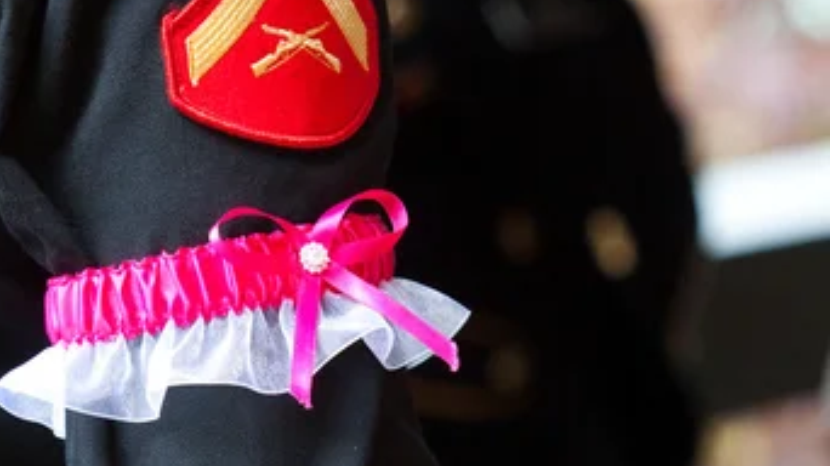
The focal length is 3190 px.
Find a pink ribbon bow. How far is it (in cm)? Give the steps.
Location: (340, 277)
Opposite edges: (253, 207), (452, 370)
Size in pixels = √((452 − 253)² + (370 − 207)²) = 257 px
Actual size ≈ 9.2 cm
Depth = focal length × actual size / size in pixels = 3190 × 9.2 / 257 = 114.2 cm
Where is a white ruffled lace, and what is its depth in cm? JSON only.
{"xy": [214, 355], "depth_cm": 113.2}
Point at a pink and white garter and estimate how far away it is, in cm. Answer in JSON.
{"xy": [234, 316], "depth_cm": 113.7}
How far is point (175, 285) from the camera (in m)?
1.128
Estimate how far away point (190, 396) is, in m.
1.140
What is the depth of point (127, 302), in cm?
113.3
